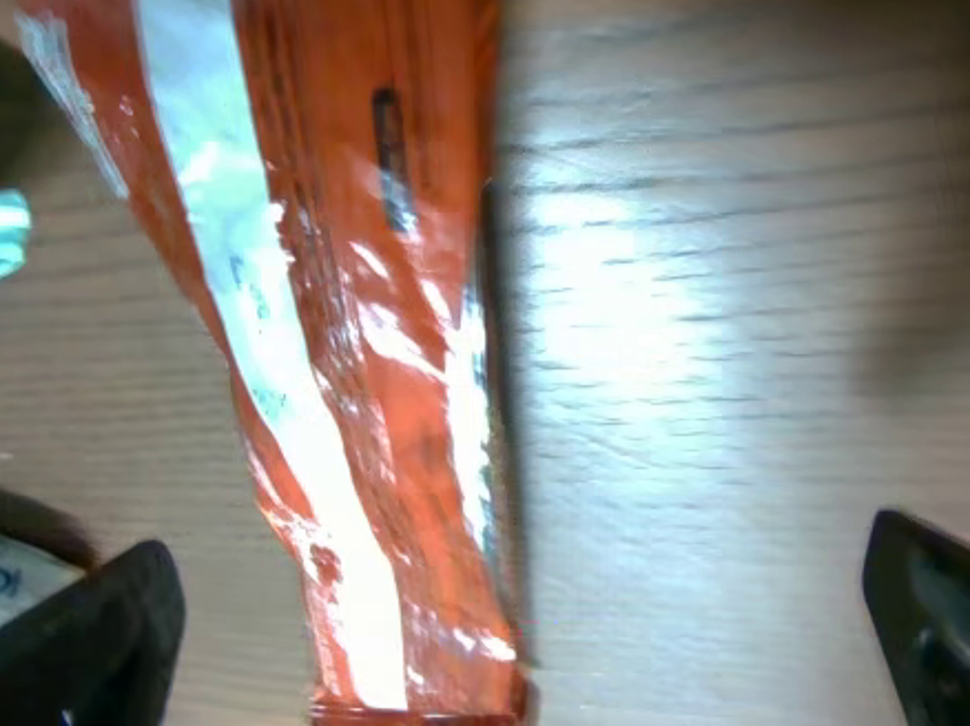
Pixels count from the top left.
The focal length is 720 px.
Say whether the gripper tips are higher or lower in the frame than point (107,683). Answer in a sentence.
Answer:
In the frame, the gripper tips appear higher than point (107,683).
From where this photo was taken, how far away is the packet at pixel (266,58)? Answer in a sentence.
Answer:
Relative to the camera, the packet at pixel (266,58) sits at a depth of 75 millimetres.
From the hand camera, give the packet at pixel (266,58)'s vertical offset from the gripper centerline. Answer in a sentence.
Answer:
Measured in the wrist cam image, the packet at pixel (266,58)'s vertical distance from the end effector's aim line is 65 millimetres up.
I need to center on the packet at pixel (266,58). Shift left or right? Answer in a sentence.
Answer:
Relative to the gripper, the packet at pixel (266,58) is on the left.
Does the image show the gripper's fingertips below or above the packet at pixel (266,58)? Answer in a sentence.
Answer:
In the image, the gripper's fingertips are below the packet at pixel (266,58).
